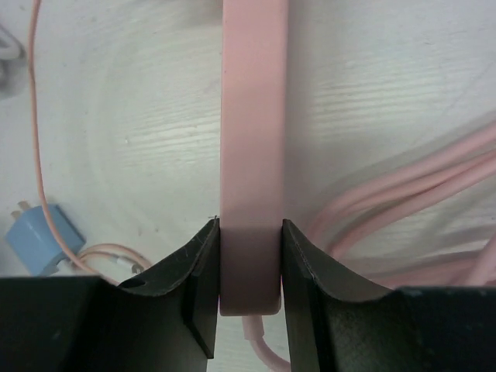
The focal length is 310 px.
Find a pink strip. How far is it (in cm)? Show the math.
Pixel: (256, 23)
Edge pixels: (221, 157), (283, 158)
Apparent size = √((283 - 221)² + (158 - 157)²) = 62 px
Actual size ≈ 2.5 cm
Distance = focal length × actual size / apparent size = 310 × 2.5 / 62 = 12.5 cm
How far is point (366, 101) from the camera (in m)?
0.16
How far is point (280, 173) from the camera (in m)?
0.13
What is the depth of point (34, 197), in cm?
25.2
